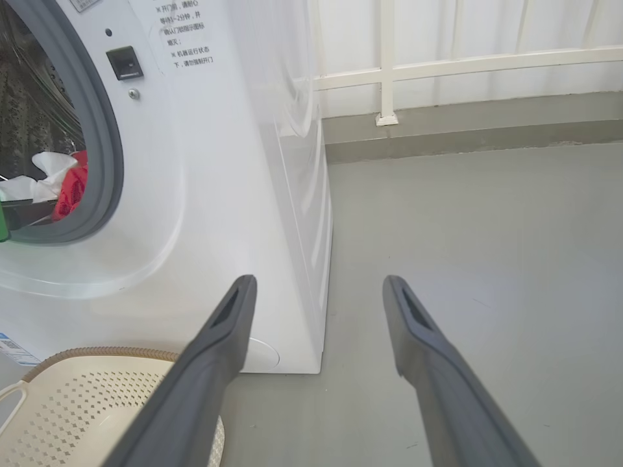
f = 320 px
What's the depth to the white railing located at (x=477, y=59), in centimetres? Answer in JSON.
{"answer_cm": 86.1}
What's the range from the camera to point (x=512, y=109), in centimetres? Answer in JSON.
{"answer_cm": 95.3}
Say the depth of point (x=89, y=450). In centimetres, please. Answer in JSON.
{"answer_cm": 43.5}
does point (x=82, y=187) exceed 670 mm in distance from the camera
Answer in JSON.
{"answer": false}
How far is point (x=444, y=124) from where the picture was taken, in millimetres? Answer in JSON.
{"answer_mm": 942}
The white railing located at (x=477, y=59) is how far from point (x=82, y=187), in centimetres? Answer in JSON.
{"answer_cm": 97.9}
